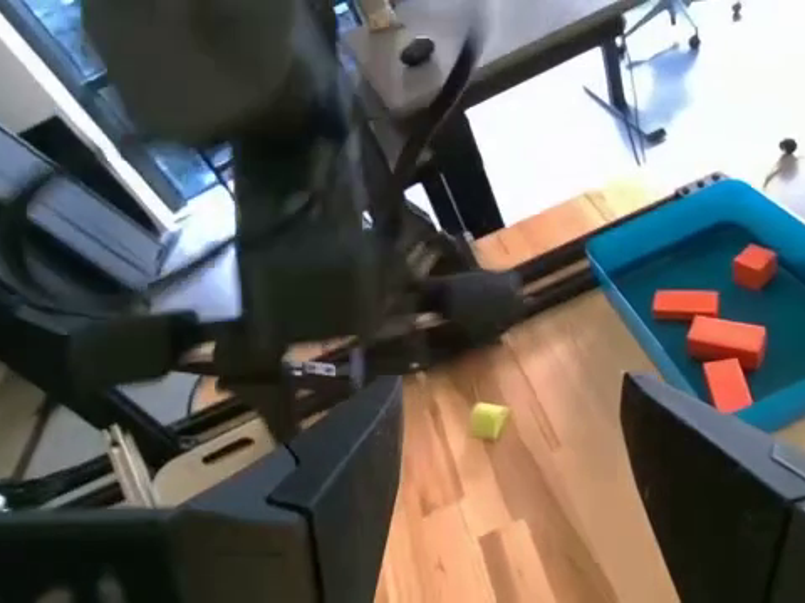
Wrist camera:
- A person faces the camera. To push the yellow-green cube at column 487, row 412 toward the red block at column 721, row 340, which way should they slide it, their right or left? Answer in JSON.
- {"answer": "left"}
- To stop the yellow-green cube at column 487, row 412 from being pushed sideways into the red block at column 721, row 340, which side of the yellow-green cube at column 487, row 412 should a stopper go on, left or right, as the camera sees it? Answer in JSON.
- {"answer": "right"}
